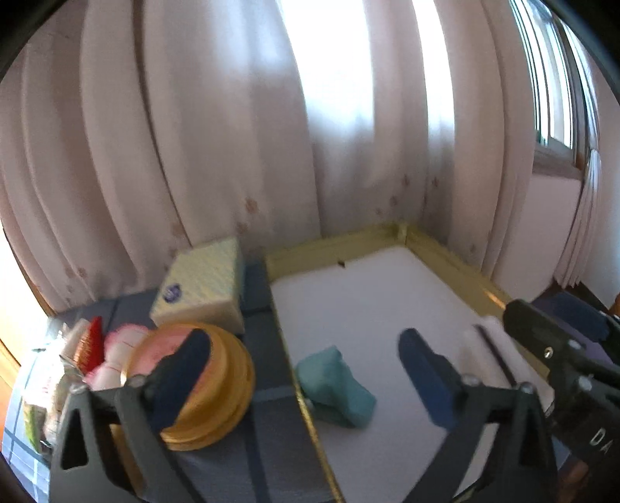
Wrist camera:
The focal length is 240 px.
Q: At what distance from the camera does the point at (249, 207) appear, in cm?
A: About 30.4 cm.
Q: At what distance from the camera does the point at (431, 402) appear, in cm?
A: About 7.0 cm.
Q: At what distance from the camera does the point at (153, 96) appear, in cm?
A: About 18.2 cm.
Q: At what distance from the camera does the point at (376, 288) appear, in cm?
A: About 25.9 cm.
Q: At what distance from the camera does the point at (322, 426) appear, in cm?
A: About 14.2 cm.
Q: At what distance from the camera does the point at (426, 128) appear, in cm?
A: About 27.5 cm.
